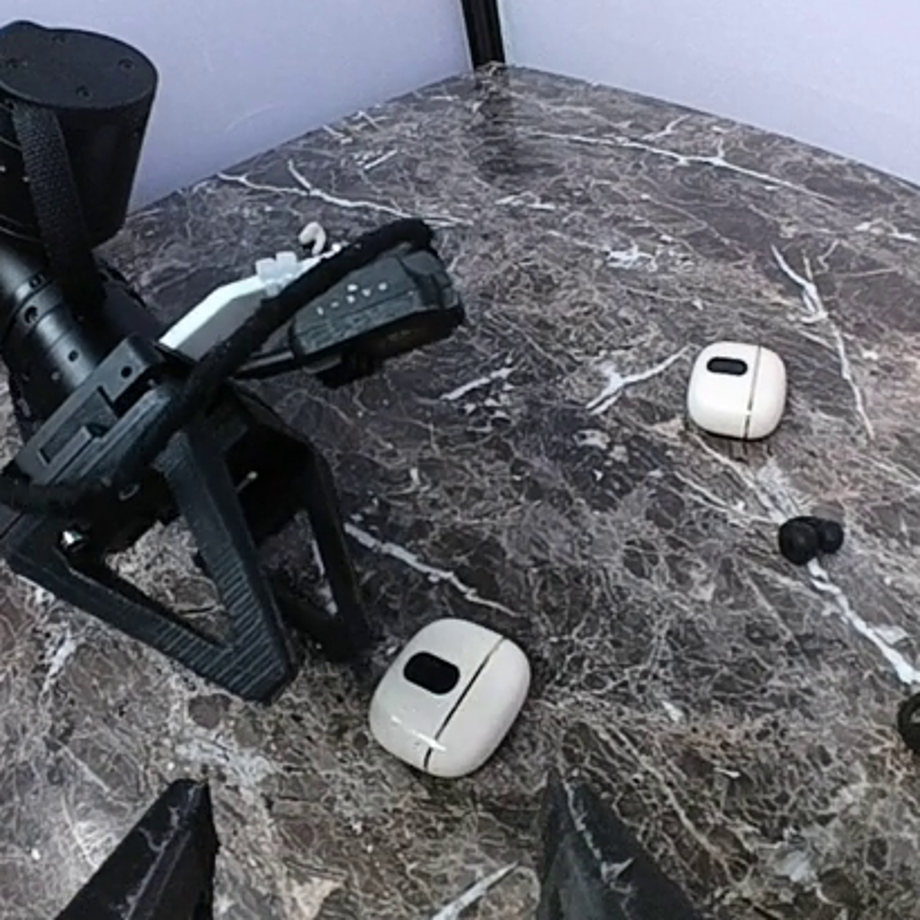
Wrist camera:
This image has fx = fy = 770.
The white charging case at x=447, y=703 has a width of 4.4 cm.
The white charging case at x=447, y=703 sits 23.2 cm from the camera.
